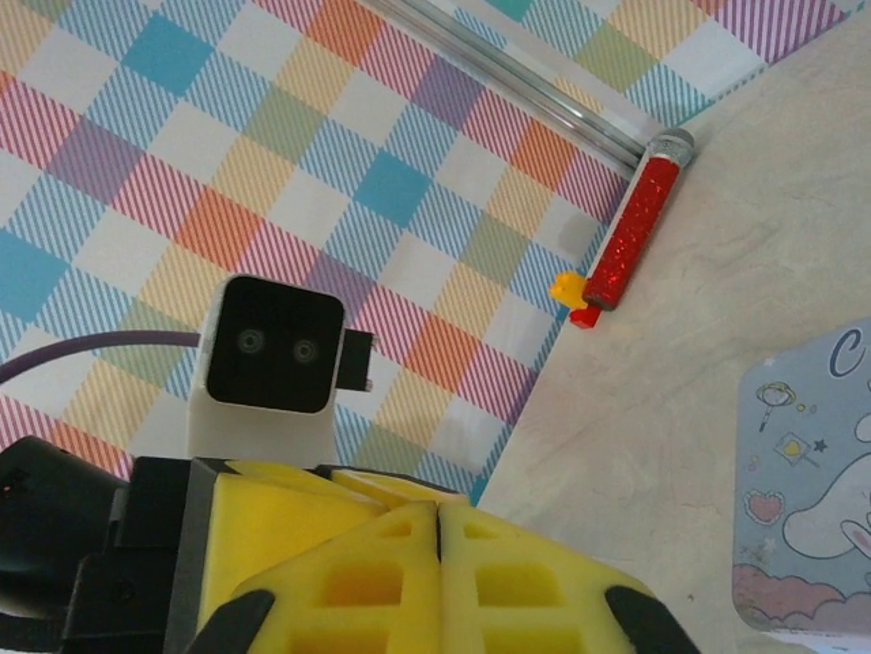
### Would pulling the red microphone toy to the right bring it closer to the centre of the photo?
no

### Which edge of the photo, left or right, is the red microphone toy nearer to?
right

